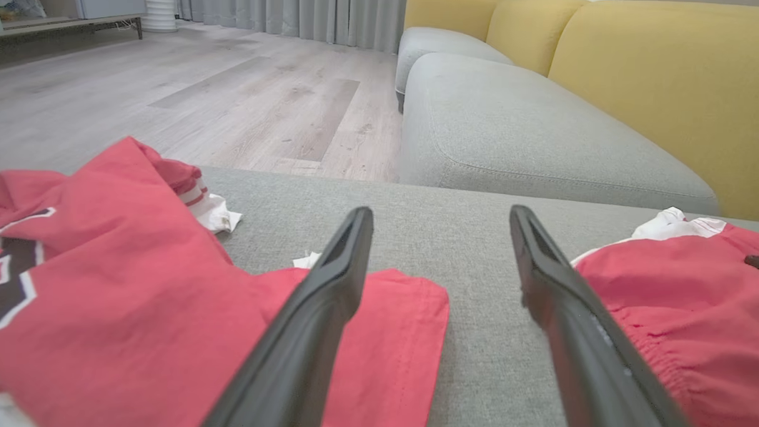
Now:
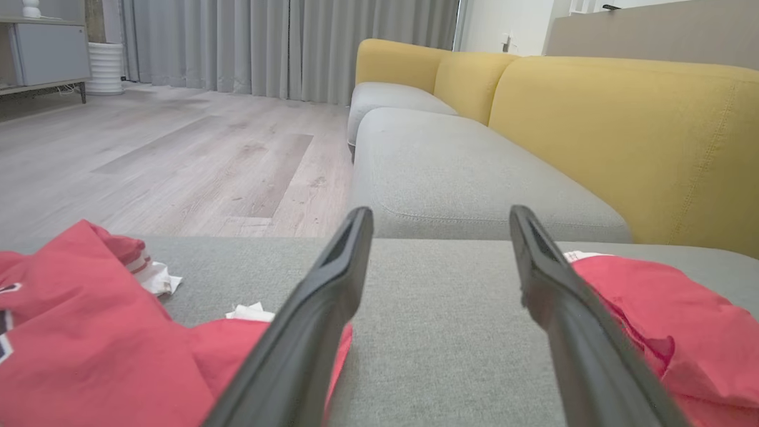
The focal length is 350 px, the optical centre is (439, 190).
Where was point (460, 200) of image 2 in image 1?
[531, 154]
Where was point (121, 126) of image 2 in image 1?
[175, 63]
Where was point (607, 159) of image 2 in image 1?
[696, 121]
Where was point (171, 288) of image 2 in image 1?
[230, 226]
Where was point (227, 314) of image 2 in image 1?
[295, 261]
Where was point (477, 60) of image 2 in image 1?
[539, 5]
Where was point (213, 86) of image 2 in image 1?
[262, 28]
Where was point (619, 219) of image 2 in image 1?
[708, 190]
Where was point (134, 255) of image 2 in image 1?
[188, 184]
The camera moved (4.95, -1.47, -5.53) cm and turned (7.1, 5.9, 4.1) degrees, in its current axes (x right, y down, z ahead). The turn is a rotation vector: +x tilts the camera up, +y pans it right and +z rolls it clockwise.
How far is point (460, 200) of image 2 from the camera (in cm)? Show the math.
Match in image 1: (531, 154)
Lens distortion: small
Without the rotation = (531, 154) rotated by (-7.1, -5.9, -4.1) degrees = (492, 193)
Disparity in x = 492 - 460 = 32 px
Pixels from centre = 492 - 439 = 53 px
Depth = (focal length * move right - pixels from centre * move ahead) / disparity = (350 * 4.95 - 53 * (-5.53)) / 32 = (1732.5 - (-293.09)) / 32 = 2025.59 / 32 = 63.3 cm
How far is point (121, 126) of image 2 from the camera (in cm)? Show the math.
Match in image 1: (175, 63)
Lens distortion: too large to triangulate
Depth ≈ 181.7 cm
